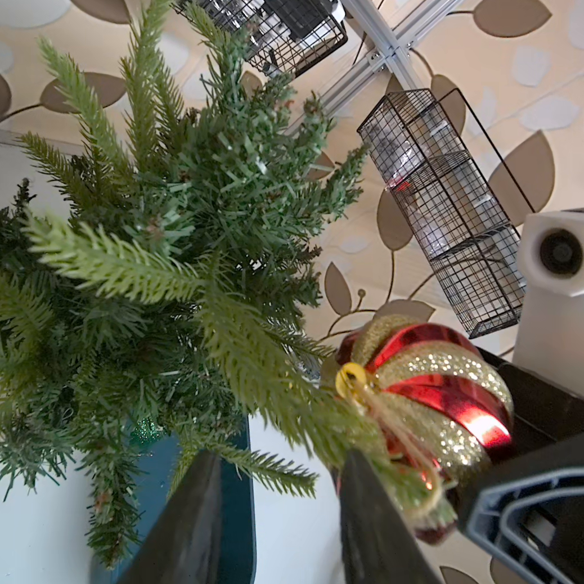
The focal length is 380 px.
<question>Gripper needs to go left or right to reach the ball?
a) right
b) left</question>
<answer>a)</answer>
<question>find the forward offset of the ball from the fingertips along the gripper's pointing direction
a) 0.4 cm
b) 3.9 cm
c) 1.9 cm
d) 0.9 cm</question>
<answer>b)</answer>
